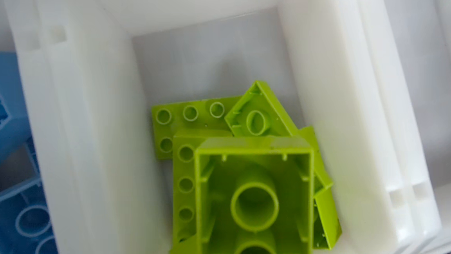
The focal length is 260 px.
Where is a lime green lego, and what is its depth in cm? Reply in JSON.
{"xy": [254, 180], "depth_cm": 7.1}
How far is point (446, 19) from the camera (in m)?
0.194
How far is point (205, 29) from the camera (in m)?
0.177
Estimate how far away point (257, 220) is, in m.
0.073
